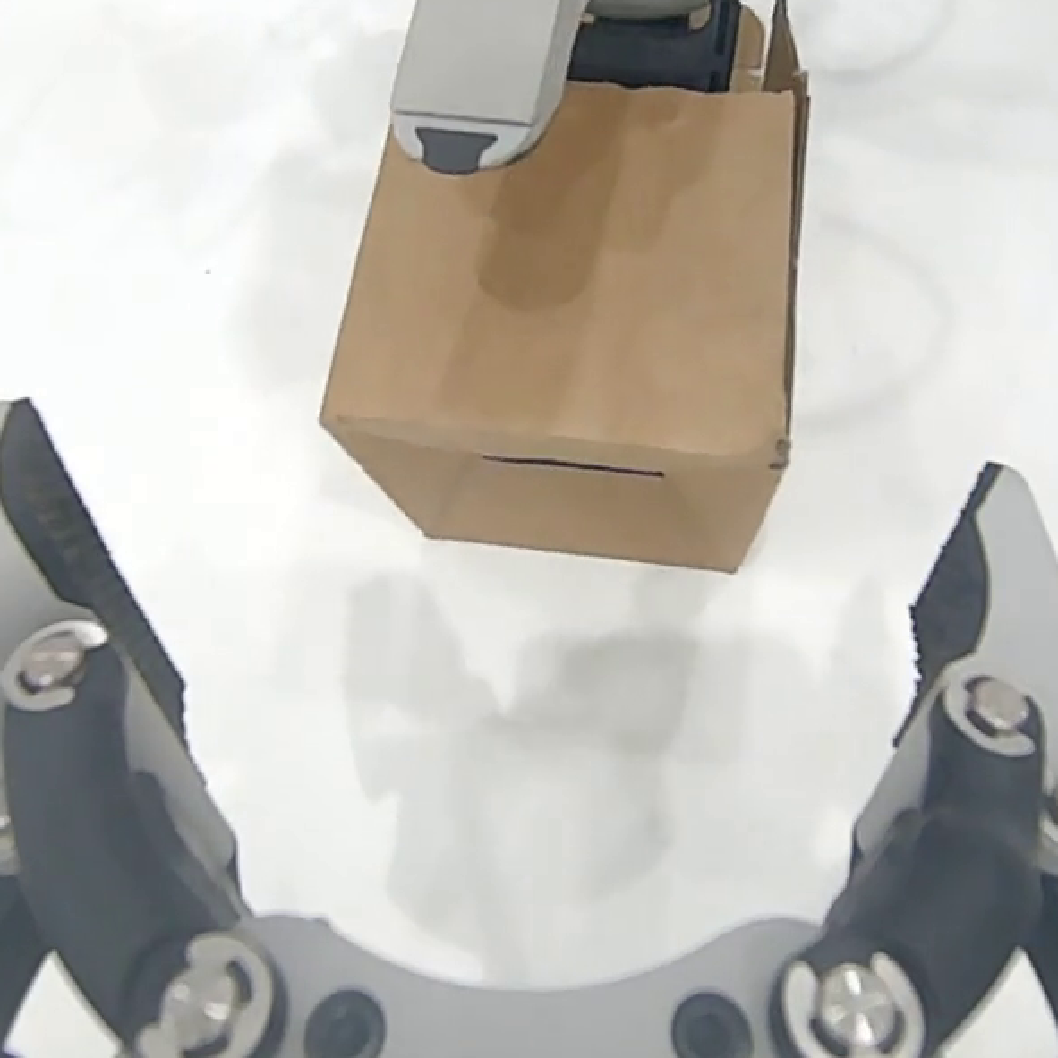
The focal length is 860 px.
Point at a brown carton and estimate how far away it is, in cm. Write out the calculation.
Location: (563, 341)
Endpoints: (357, 265), (793, 289)
Apparent size = √((793 - 357)² + (289 - 265)²) = 437 px
True size ≈ 8.2 cm
Distance = focal length · true size / apparent size = 860 · 8.2 / 437 = 16.1 cm
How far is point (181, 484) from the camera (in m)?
0.24
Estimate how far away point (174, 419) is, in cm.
24.5
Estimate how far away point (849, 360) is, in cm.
23.2
